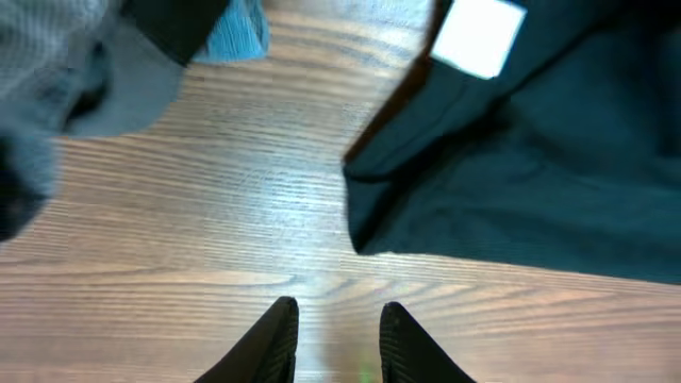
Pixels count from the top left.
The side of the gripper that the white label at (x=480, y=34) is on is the right.
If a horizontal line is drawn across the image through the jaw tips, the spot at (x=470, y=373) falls below it.
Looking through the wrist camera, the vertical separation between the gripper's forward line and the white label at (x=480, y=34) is 6.8 cm up.
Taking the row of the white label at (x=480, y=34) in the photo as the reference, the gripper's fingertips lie below it.
